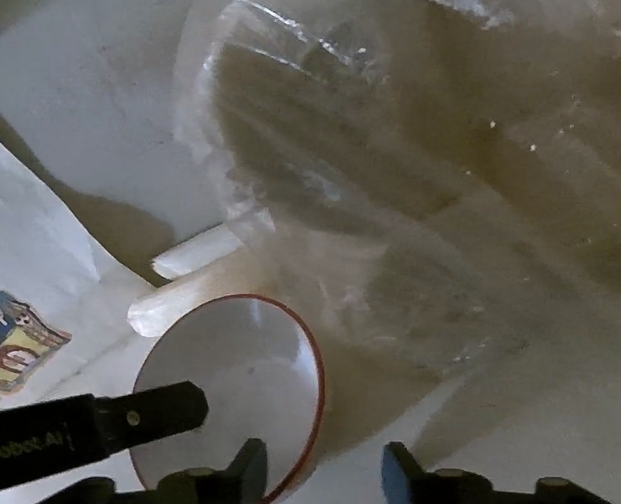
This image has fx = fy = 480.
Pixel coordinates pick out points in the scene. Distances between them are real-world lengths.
The straight-line distance between the spot at <513, 245> and the spot at <573, 340> is 6.4 cm.
Of the spot at <283, 8> and the spot at <7, 91>, the shallower in depth is the spot at <283, 8>.
The spot at <281, 33> has a depth from the camera of 7.9 cm.
Between the spot at <513, 245> and the spot at <543, 389>, the greater distance from the camera belongs to the spot at <543, 389>.
From the viewpoint of this photo, the spot at <91, 46> is 15.2 cm away.
The image puts the spot at <573, 340> at a depth of 15.4 cm.
